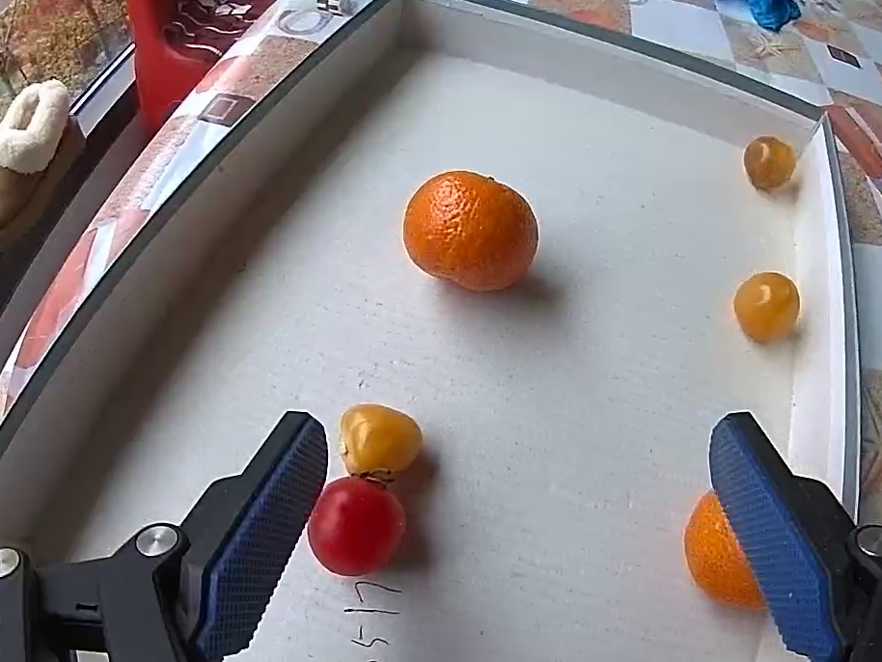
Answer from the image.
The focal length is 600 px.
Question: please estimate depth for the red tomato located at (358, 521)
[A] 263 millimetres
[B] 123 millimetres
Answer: [B]

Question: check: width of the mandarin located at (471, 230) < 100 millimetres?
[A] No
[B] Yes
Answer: [B]

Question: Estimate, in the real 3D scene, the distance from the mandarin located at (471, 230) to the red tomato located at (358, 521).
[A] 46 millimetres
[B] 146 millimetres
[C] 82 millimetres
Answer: [C]

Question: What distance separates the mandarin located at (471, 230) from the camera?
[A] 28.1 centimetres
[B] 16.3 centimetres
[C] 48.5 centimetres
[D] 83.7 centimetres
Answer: [B]

